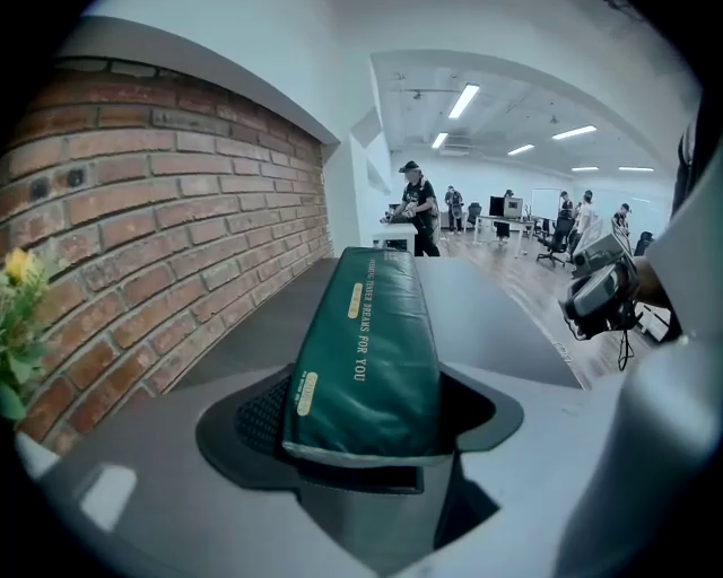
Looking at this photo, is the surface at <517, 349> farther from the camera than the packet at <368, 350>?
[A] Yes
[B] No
[A] Yes
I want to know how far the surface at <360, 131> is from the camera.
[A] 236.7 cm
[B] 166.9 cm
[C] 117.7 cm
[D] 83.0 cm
[D] 83.0 cm
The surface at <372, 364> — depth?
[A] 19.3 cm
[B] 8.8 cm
[B] 8.8 cm
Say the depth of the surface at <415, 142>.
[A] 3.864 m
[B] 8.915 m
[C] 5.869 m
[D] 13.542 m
[A] 3.864 m
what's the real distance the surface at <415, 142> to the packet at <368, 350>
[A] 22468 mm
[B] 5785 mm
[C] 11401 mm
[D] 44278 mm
[B] 5785 mm
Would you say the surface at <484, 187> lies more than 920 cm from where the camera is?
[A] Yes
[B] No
[B] No
